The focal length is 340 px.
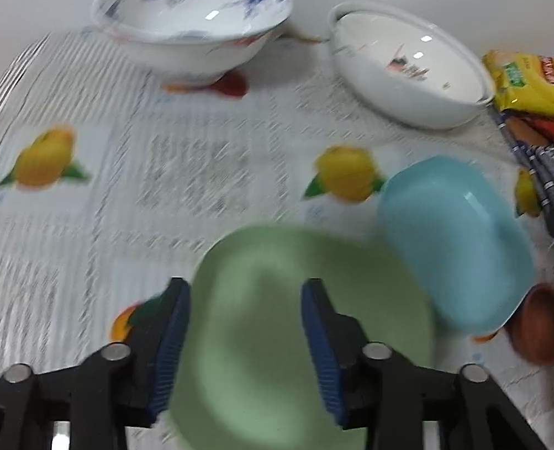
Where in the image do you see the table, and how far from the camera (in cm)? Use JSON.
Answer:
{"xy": [29, 293], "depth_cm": 17.3}

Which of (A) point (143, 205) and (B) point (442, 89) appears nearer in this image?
(A) point (143, 205)

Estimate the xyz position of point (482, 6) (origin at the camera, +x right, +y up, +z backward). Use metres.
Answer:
(0.305, 0.300, -0.345)

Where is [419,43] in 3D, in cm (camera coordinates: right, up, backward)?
(18.6, 22.4, -35.9)

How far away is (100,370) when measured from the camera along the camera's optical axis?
66 millimetres

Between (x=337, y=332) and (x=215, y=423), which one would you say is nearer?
(x=337, y=332)

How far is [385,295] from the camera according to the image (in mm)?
195

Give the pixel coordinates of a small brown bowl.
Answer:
(541, 323)

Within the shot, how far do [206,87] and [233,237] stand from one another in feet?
0.59

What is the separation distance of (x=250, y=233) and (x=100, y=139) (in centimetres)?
15.4

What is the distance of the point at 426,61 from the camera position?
1.194ft

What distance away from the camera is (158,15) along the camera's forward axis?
29.5 cm

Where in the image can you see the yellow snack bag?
[538, 83]

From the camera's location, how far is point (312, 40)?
381mm

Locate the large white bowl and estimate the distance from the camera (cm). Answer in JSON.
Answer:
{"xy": [411, 61], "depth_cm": 37.1}

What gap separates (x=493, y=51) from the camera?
0.38 metres

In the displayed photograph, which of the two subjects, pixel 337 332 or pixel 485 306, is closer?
pixel 337 332

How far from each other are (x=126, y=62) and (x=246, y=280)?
0.865 ft

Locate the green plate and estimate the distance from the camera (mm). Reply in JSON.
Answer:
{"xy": [284, 359], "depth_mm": 183}

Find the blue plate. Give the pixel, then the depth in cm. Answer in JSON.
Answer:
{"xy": [455, 243], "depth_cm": 25.1}

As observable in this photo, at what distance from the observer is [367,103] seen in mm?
329

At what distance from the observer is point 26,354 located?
15.5 centimetres

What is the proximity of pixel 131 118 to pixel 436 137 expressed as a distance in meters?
0.30
